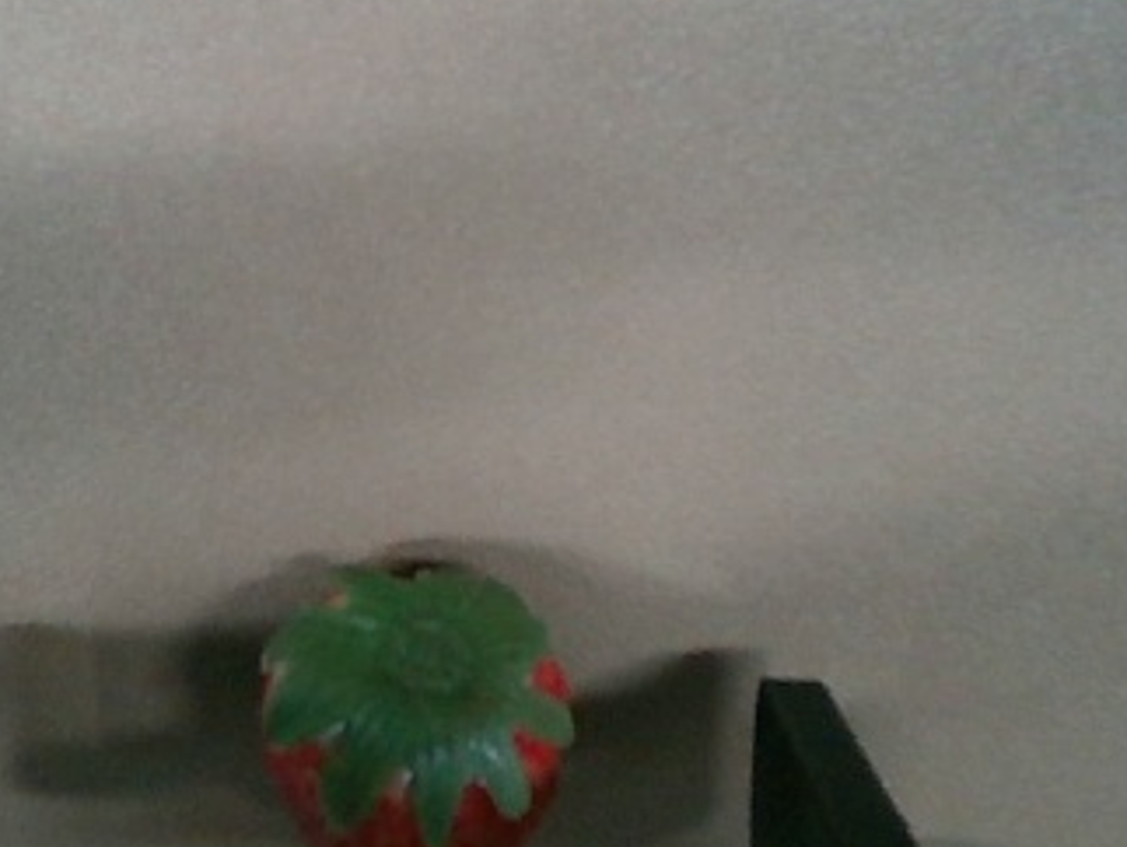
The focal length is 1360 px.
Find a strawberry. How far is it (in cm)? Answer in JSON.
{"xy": [418, 691], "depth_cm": 13.4}
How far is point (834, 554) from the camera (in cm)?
15.1
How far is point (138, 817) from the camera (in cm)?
15.5
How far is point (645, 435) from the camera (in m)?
0.15
